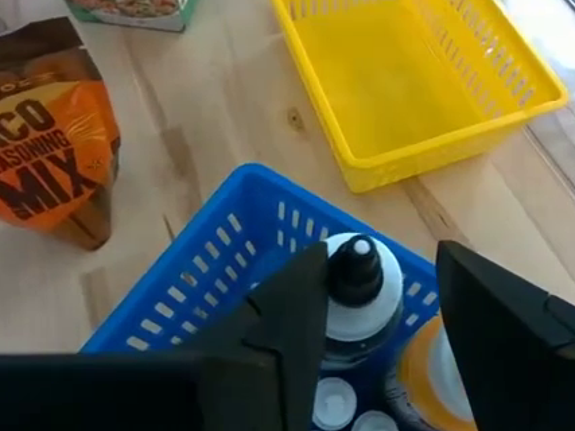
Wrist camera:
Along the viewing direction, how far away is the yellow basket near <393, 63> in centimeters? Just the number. 27.6
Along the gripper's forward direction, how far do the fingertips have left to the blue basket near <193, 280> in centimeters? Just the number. 5.2
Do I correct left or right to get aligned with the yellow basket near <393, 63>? right
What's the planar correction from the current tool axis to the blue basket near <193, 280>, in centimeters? 7.2 left, 3.7 down
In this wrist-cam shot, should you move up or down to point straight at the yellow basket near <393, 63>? up
